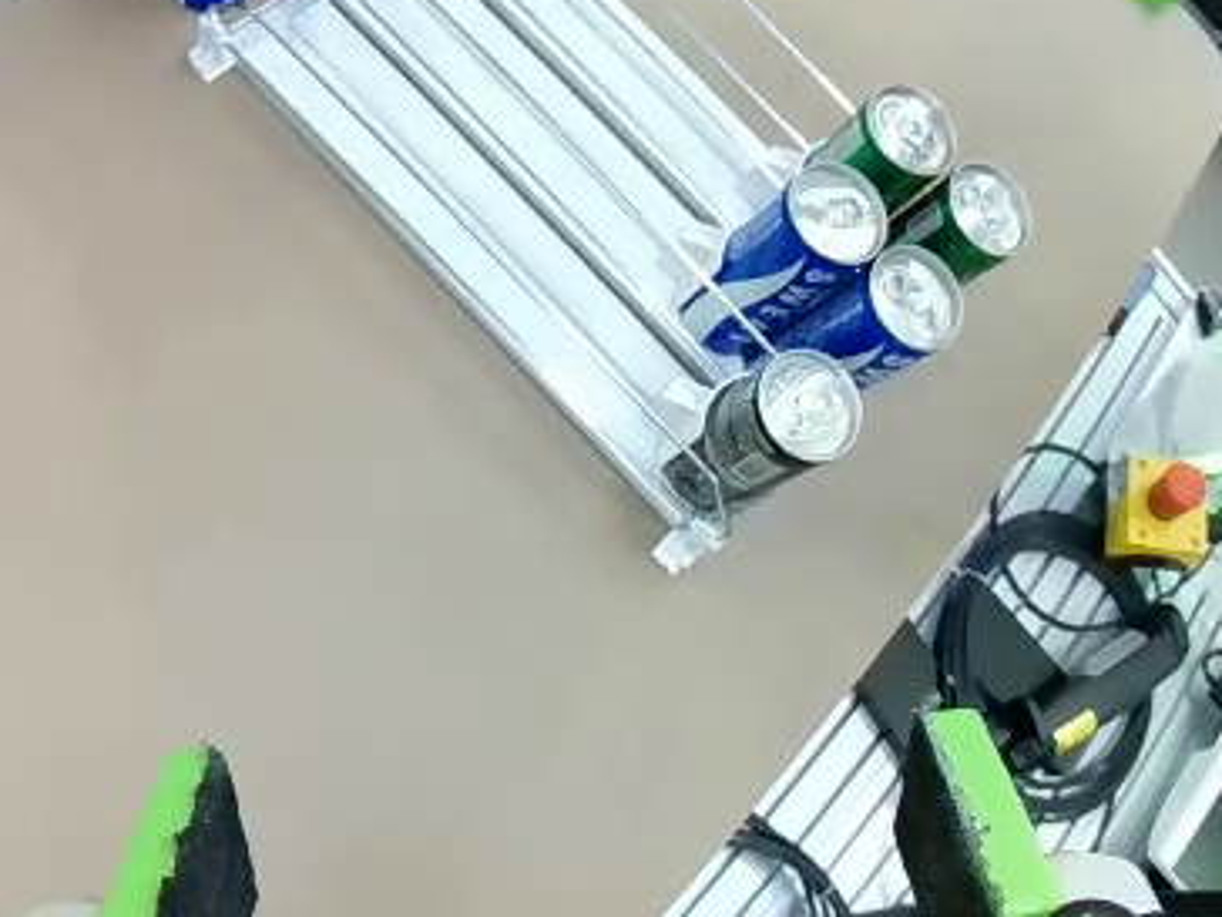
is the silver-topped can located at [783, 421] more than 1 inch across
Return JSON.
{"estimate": true}
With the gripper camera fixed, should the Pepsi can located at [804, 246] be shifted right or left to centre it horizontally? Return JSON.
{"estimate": "left"}
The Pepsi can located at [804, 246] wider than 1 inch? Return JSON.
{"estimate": true}
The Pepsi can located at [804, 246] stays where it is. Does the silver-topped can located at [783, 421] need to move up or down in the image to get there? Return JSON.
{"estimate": "up"}
